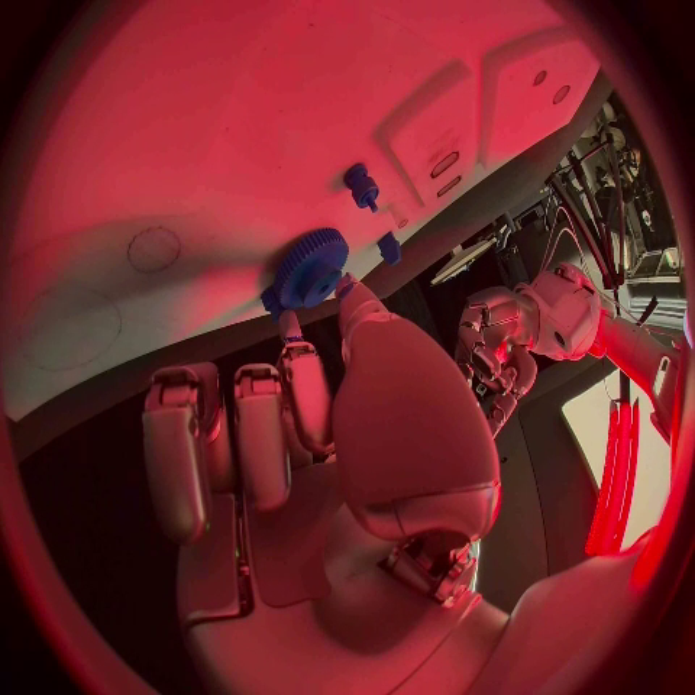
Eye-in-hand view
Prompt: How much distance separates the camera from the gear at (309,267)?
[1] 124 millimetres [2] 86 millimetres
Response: 1

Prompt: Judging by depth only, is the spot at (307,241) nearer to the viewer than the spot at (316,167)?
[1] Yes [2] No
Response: 2

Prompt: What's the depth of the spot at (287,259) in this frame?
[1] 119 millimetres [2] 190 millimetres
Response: 1

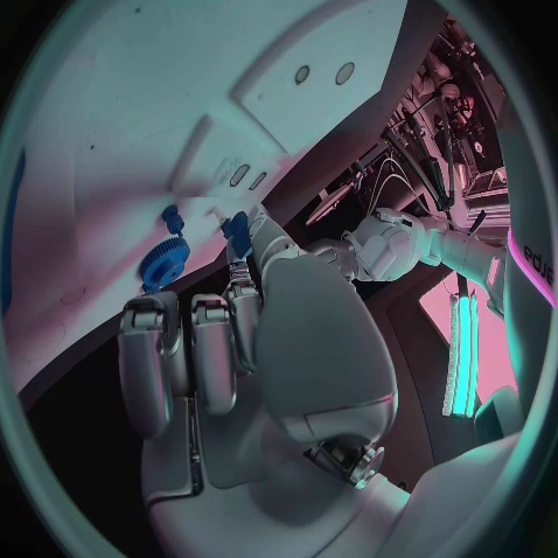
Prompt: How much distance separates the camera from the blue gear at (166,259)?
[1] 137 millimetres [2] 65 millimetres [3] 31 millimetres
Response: 1

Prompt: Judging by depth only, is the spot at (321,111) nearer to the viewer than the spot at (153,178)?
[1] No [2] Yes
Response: 1

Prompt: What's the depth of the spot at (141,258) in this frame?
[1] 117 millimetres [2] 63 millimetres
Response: 1

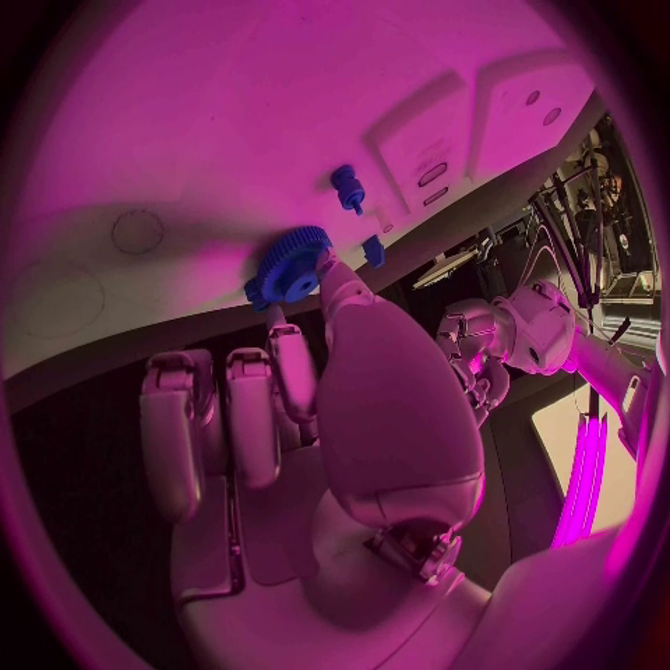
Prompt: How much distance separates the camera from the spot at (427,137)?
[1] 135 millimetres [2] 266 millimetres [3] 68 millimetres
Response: 3

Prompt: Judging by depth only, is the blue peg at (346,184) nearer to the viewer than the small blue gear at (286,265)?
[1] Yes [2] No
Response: 1

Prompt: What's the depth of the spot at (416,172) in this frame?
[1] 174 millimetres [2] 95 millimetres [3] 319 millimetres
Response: 2

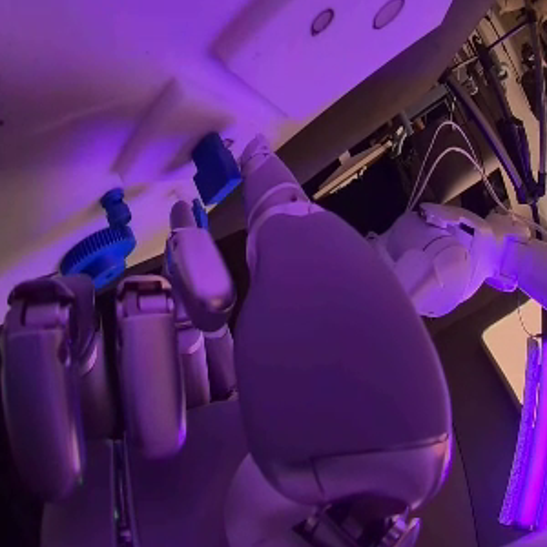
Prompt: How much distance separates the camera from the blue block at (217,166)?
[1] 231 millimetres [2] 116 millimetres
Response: 2

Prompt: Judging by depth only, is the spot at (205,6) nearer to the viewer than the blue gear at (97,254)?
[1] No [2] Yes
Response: 2

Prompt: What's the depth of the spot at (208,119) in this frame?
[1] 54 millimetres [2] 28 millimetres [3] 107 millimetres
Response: 3

